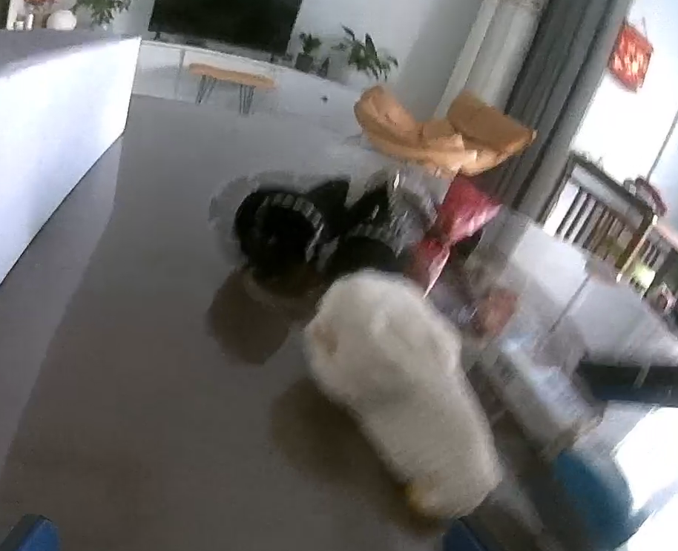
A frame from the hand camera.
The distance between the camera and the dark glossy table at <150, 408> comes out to 0.156 metres.
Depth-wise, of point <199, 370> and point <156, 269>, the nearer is point <199, 370>.
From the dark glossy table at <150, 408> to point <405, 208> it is 0.263 metres.
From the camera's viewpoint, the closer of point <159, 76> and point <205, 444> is point <205, 444>.
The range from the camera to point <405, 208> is 0.364 metres.
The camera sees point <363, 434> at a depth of 0.188 metres.
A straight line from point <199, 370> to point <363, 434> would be 0.075 metres long.
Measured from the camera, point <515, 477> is 0.206 metres away.
